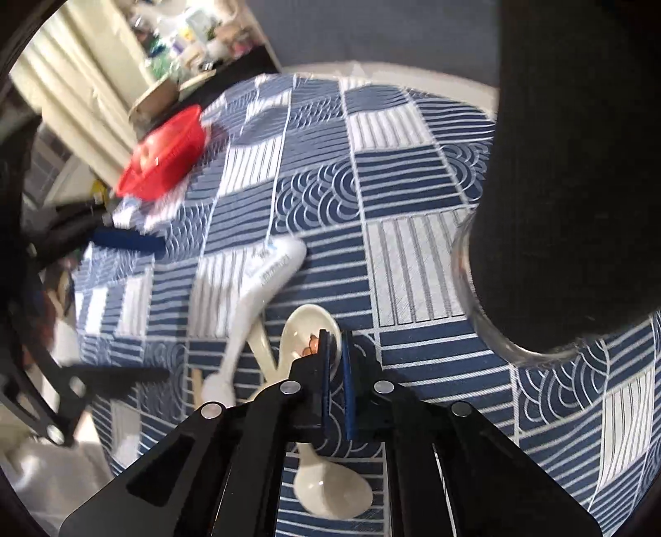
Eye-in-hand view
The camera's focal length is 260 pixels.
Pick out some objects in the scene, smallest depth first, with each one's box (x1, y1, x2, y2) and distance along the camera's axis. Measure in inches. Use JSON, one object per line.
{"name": "white ceramic spoon", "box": [247, 317, 277, 381], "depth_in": 6.1}
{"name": "red plastic basket", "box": [115, 105, 206, 200], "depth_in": 9.4}

